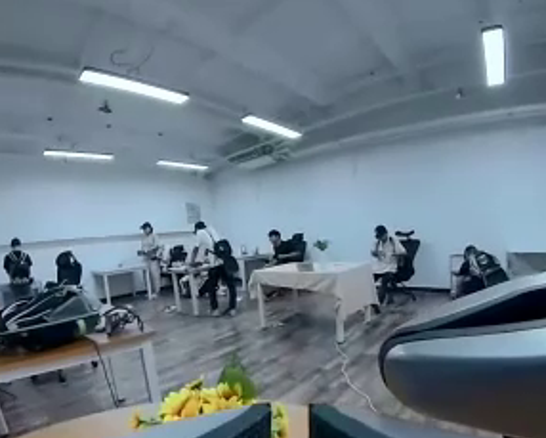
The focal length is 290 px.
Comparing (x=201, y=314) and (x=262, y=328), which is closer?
(x=262, y=328)

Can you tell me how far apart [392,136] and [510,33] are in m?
2.544

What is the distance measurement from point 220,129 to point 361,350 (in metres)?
5.074

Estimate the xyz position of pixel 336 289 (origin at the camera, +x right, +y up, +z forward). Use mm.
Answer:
(653, -714, 2826)

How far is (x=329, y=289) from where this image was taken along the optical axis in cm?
287.0

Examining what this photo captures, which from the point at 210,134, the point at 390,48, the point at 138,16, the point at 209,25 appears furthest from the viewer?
the point at 210,134

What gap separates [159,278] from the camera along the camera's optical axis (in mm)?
6194

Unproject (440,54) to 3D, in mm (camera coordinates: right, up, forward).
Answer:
(2424, 2534, 3733)

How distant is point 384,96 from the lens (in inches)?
187.98

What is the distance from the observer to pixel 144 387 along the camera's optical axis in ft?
6.922

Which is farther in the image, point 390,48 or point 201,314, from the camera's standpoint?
point 201,314

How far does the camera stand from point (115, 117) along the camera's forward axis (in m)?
4.784

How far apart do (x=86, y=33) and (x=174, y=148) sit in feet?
12.619

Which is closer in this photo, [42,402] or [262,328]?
[42,402]

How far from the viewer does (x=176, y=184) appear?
7294 millimetres

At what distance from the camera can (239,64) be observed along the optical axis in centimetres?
400.5

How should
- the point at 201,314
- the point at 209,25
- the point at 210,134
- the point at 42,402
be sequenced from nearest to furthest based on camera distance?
the point at 42,402, the point at 209,25, the point at 201,314, the point at 210,134

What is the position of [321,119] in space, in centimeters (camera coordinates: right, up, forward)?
(92.1, 193.8, 549.8)

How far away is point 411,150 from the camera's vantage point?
4770 millimetres

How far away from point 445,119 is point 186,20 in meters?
3.914

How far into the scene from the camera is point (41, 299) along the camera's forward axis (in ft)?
3.359

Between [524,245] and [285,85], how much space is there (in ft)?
14.940

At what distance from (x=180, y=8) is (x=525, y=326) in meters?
3.749
